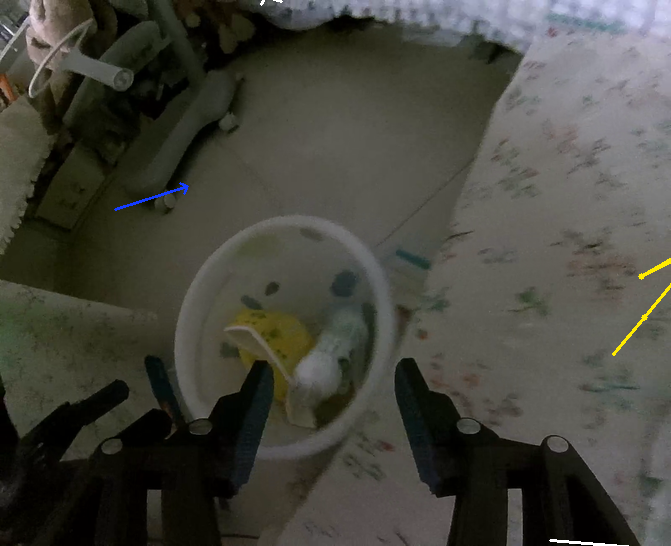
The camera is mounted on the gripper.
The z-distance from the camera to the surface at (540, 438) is 3.5 inches.
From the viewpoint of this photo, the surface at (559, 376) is 3.9 inches away.
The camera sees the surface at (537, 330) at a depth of 4.5 inches.
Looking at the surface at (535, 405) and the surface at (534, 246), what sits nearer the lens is the surface at (535, 405).
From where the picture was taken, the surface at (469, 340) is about 5.0 inches away.
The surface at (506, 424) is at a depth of 4.0 inches.
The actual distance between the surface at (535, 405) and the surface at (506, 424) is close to 0.7 inches.
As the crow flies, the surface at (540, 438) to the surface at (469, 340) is 2.6 inches.
